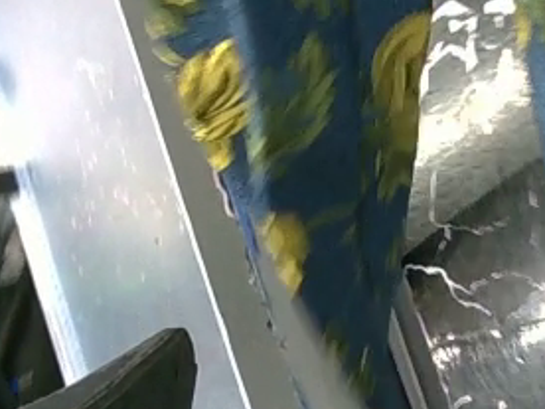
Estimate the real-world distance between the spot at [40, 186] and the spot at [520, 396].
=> 0.552 metres
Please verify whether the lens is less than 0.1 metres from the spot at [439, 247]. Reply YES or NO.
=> NO
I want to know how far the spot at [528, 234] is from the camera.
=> 0.214 metres
